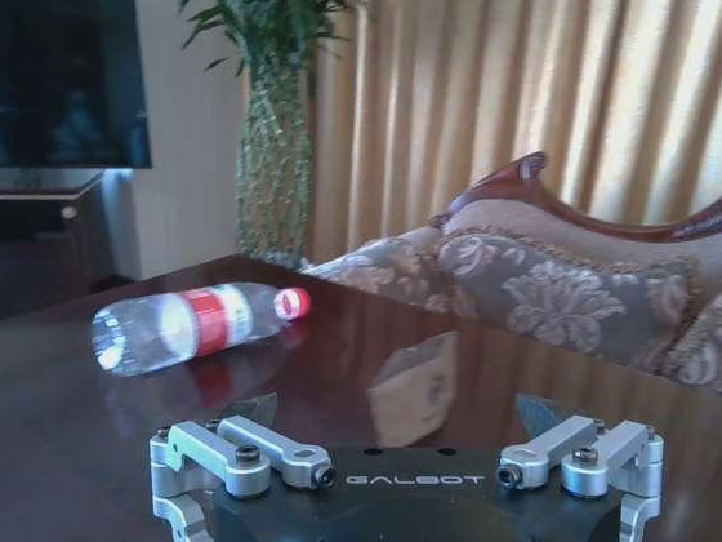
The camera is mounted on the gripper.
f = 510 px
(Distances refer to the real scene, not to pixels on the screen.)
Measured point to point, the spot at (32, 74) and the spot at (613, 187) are 2.3 m apart.
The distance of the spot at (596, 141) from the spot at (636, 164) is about 0.2 m.
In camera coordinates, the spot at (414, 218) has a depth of 2.5 m.
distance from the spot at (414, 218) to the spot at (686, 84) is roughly 1.2 m
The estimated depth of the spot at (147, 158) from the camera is 2.2 m.
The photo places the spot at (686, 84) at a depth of 1.8 m.
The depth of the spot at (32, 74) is 2.0 m.
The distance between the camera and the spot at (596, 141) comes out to 2.0 m.
